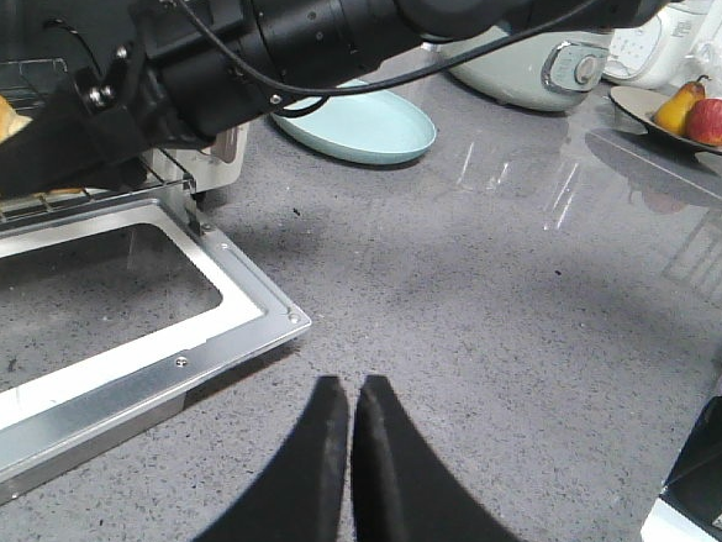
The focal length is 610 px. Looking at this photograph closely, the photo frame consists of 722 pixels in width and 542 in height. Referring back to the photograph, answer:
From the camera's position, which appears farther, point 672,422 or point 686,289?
point 686,289

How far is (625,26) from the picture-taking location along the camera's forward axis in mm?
275

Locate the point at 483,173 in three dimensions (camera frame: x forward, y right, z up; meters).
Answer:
(0.680, 0.137, 0.109)

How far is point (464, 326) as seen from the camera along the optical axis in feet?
1.507

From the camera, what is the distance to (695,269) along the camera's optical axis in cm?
62.0

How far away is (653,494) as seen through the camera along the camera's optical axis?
0.377 meters

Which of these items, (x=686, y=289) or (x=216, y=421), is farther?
(x=686, y=289)

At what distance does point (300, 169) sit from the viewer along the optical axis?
1.920ft

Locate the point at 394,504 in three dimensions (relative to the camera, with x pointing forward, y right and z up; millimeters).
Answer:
(73, 4, -27)

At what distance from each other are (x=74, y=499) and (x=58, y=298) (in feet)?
0.458

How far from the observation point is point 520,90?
2.813 feet

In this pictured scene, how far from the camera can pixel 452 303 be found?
0.477 metres

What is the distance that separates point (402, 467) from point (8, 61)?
20.81 inches

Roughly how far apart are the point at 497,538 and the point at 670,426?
419 millimetres

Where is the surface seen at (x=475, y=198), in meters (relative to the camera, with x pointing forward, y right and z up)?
(0.630, 0.119, 0.076)

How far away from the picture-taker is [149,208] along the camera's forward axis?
1.373ft

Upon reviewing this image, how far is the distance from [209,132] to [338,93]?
6.6 centimetres

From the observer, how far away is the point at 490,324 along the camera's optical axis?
0.468 m

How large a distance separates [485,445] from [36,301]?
0.940 feet

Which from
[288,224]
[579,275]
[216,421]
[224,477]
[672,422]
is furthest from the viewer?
[579,275]

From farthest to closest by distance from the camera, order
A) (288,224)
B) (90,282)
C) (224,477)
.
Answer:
(288,224), (90,282), (224,477)

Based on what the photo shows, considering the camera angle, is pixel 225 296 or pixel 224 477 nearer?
pixel 224 477

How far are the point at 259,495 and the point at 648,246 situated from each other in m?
0.644
